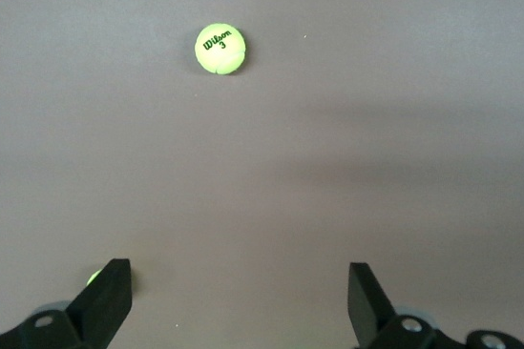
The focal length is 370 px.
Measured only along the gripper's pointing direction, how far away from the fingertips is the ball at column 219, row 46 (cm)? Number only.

33.5

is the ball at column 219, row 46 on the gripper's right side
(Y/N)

N

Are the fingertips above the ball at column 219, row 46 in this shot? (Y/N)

N

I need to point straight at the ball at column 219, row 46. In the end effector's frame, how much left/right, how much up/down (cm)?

4.9 to the left / 16.1 up

